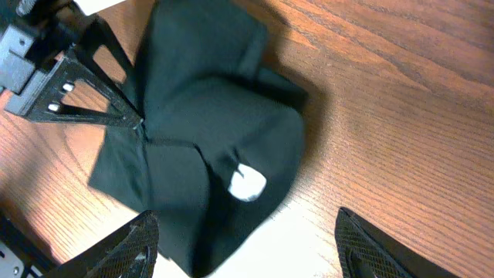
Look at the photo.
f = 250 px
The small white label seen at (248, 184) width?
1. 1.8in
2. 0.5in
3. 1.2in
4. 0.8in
3
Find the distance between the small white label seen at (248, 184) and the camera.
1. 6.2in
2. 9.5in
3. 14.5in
2
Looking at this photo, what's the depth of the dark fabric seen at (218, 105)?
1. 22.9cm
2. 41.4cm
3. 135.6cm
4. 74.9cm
1
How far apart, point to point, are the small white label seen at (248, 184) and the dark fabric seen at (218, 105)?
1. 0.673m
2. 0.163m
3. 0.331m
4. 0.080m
4
